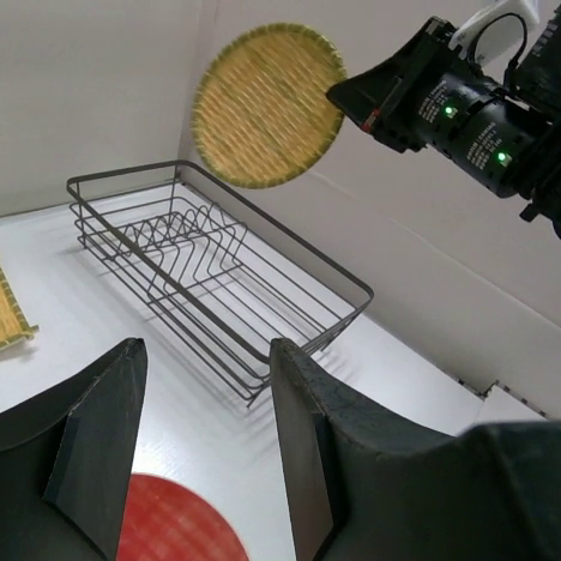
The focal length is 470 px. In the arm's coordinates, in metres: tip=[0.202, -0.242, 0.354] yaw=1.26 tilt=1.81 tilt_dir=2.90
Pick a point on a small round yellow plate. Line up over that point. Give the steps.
Small round yellow plate: pixel (266, 106)
Spot straight below the gripper: below the image
Error right in the image ~ 0.057 m
Error up in the image ~ 0.408 m
Image right, in the arm's axes = (cos(yaw), sin(yaw)) = (cos(1.26), sin(1.26)) = (0.306, 0.952)
Image up, in the arm's axes = (-sin(yaw), cos(yaw)) = (-0.952, 0.306)
Move = error right * image right + error up * image up = 0.057 * (0.306, 0.952) + 0.408 * (-0.952, 0.306) = (-0.371, 0.179) m
Target = tip + move = (0.202, -0.242) + (-0.371, 0.179) = (-0.169, -0.063) m
Distance to move = sqrt((-0.371)**2 + 0.179**2) = 0.412 m
Already lined up (within 0.02 m)? 0.412 >= 0.02, so no
